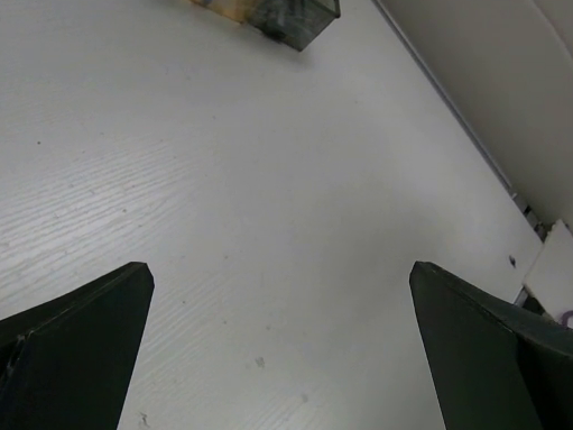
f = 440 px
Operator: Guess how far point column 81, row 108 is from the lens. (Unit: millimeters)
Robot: 330
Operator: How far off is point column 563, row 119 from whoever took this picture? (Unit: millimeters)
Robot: 599
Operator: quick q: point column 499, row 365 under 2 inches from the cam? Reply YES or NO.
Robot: NO
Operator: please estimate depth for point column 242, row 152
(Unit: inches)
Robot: 15.6
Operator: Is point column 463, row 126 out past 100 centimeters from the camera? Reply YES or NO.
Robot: NO
